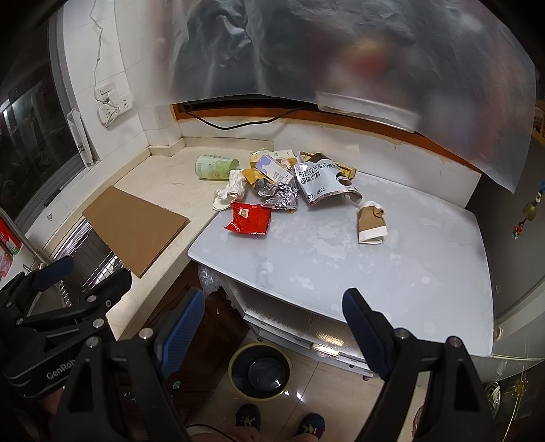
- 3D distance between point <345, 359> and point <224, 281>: 16.7in
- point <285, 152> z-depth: 20.5in
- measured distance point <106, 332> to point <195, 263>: 14.8in
